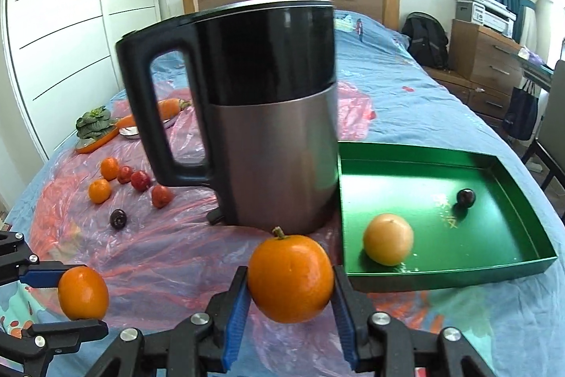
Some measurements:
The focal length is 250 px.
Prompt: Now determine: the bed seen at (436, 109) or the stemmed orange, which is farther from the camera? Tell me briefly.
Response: That would be the bed.

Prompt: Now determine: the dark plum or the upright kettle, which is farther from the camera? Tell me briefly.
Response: That would be the dark plum.

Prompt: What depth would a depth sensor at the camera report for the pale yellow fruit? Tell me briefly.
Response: That's 8.4 in.

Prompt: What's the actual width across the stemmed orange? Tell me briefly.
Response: 1.6 in wide.

